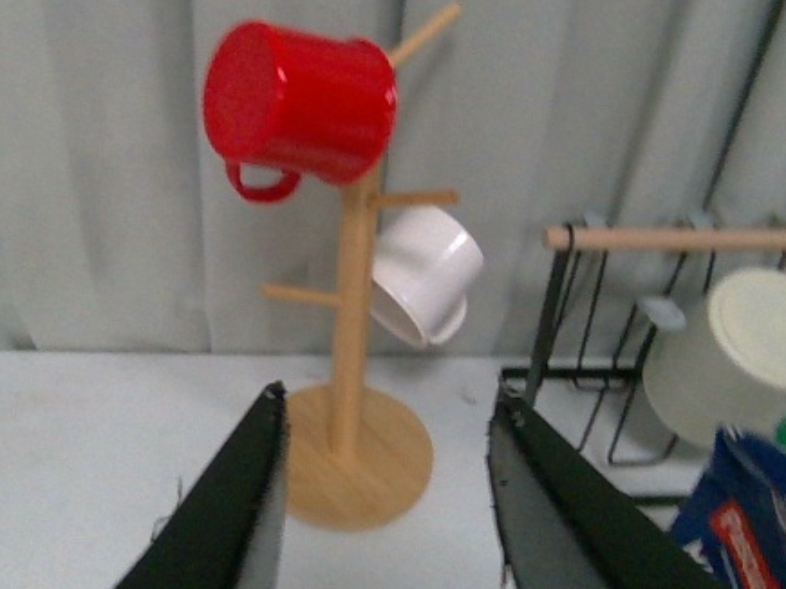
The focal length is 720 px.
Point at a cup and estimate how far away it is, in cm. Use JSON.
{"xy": [299, 102], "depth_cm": 30.6}
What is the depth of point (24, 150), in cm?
45.9
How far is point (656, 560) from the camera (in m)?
0.068
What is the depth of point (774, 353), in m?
0.381
